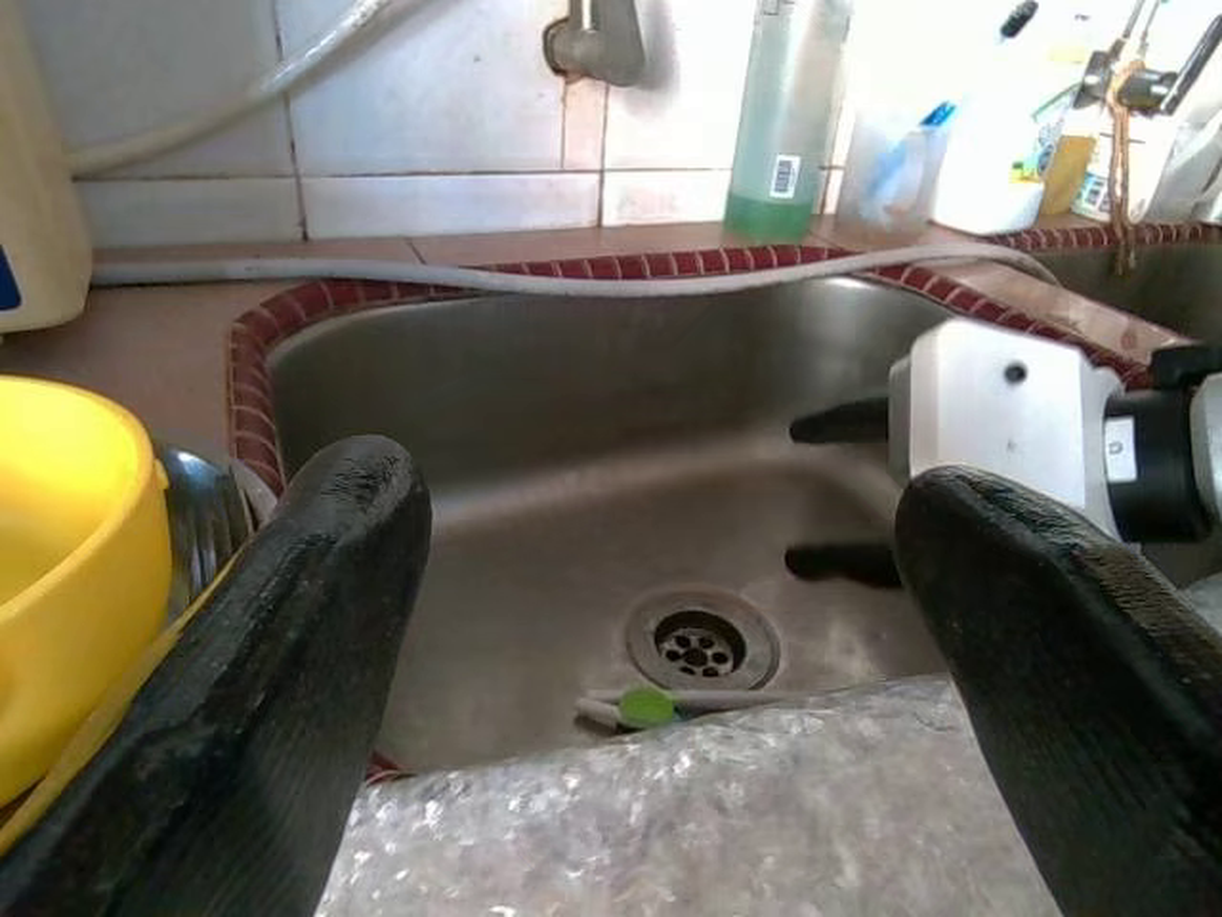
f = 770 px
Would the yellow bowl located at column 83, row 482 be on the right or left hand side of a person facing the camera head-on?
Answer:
Right
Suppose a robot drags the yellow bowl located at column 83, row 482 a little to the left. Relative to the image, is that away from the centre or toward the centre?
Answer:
Away from the centre
